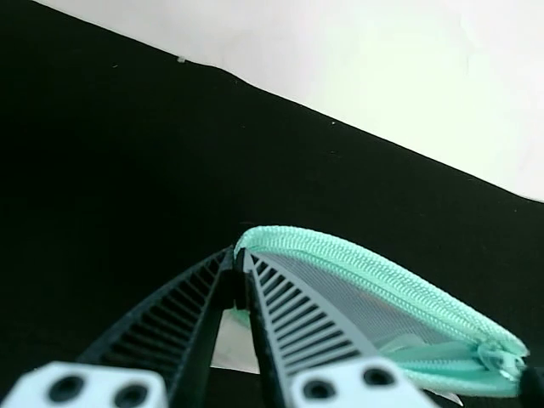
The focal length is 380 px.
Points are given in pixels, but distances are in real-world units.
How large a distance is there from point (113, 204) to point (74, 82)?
0.074 metres

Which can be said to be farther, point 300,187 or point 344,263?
point 300,187

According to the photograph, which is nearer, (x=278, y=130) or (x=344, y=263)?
(x=344, y=263)

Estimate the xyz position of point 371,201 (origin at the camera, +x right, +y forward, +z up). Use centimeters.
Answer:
(6.2, 23.5, 0.1)

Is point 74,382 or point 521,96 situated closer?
point 74,382

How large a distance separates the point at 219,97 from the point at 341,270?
0.440ft

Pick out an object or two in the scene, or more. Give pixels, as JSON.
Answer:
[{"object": "pouch", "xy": [374, 290]}]

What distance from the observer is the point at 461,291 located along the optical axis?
235 mm

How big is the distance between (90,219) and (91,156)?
0.035 m

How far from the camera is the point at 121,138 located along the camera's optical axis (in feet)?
0.717

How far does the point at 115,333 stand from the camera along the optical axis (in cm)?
8.9

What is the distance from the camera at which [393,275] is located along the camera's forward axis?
0.526ft

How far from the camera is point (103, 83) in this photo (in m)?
0.222

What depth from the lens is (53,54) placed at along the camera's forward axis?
8.68 inches

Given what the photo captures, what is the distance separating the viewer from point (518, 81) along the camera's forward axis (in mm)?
274

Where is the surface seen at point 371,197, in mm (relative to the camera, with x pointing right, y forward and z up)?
(62, 235, 3)

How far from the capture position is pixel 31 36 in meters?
0.220

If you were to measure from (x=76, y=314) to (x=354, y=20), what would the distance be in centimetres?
25.2
